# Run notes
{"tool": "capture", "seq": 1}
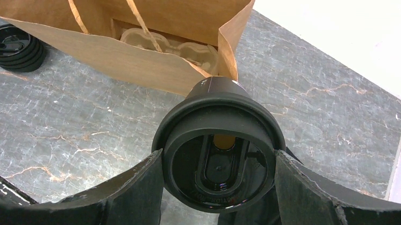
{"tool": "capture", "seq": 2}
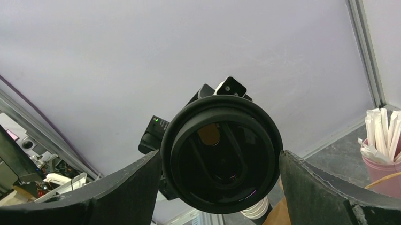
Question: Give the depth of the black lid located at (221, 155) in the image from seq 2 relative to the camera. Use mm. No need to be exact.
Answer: 163 millimeters

